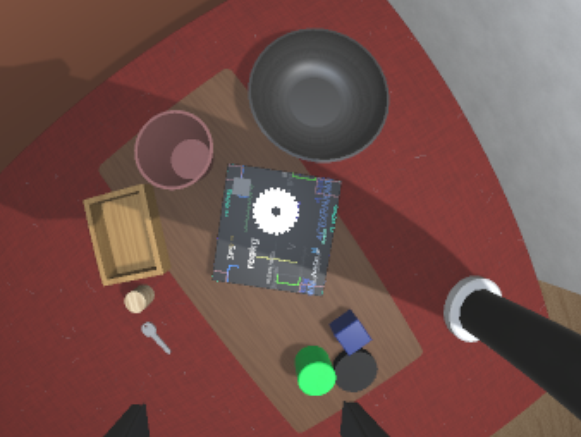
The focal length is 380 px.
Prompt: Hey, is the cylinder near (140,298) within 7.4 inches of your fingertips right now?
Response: No.

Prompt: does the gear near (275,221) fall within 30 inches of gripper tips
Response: Yes.

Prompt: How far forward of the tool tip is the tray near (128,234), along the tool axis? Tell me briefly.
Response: 13.6 inches along the approach axis.

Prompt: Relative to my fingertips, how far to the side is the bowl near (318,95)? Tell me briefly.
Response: Probably 3.6 inches right.

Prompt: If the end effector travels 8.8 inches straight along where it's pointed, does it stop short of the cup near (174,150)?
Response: Yes.

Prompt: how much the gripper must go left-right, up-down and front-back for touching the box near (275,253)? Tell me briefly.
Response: The move is 1.5 inches right, 0.8 inches up and 12.4 inches forward.

